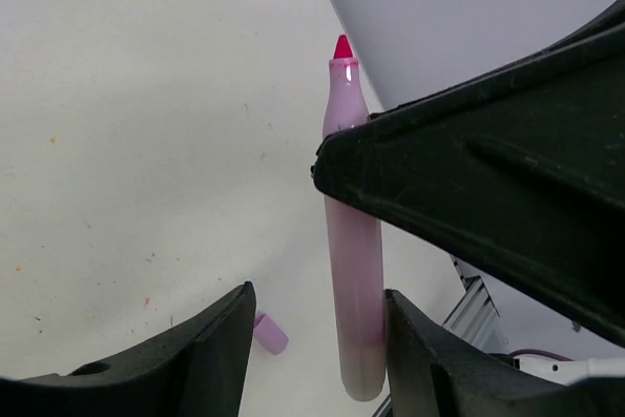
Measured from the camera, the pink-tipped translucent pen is 112 millimeters away.
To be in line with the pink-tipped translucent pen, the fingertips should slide 12 millimeters right.
